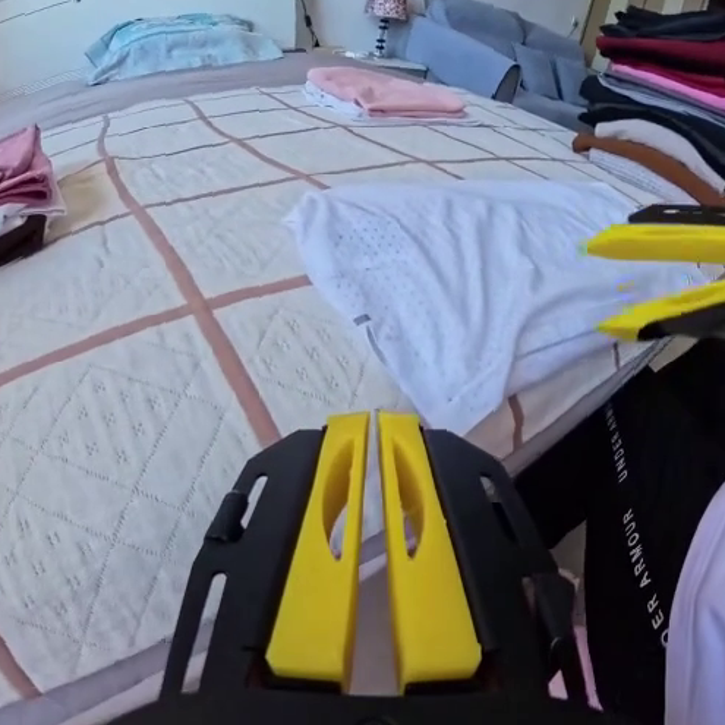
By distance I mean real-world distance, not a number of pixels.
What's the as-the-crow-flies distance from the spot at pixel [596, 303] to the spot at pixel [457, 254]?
17.5 centimeters.
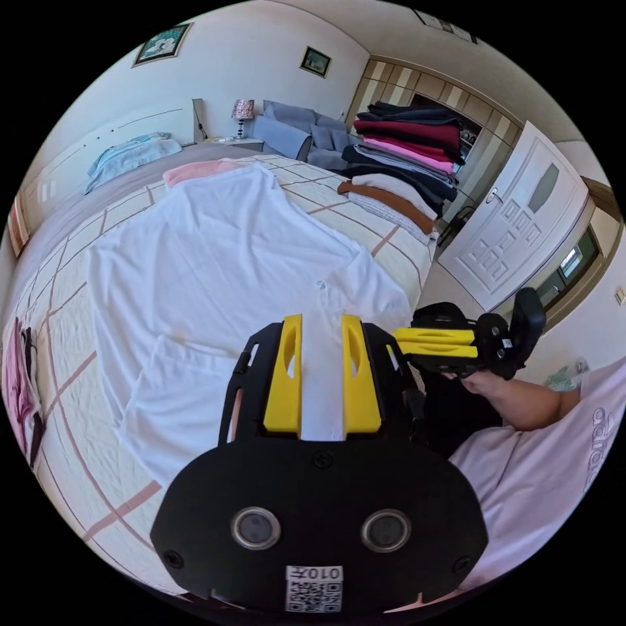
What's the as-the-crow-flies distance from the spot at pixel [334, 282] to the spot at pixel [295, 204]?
35.0 centimeters.
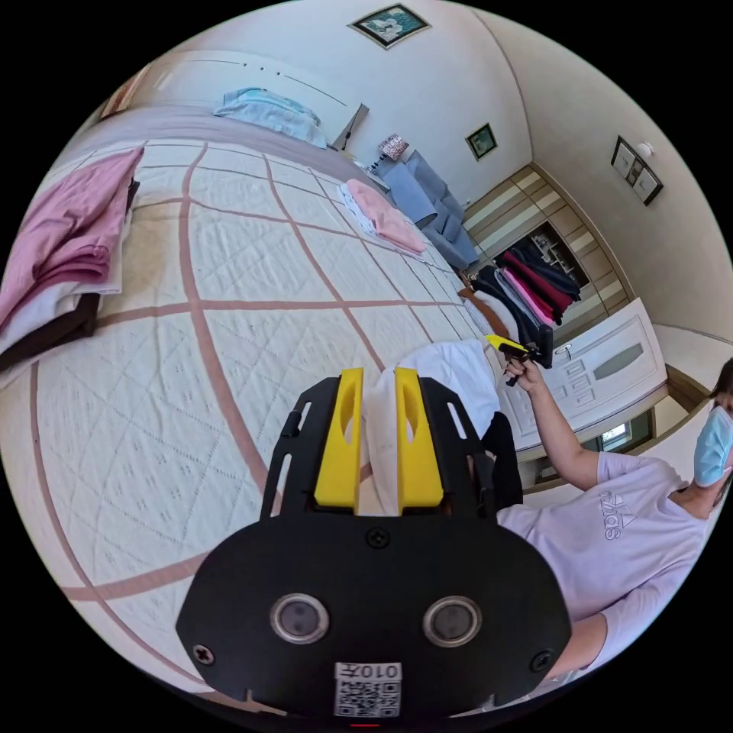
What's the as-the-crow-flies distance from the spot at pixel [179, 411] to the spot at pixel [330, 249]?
40.0 centimeters.
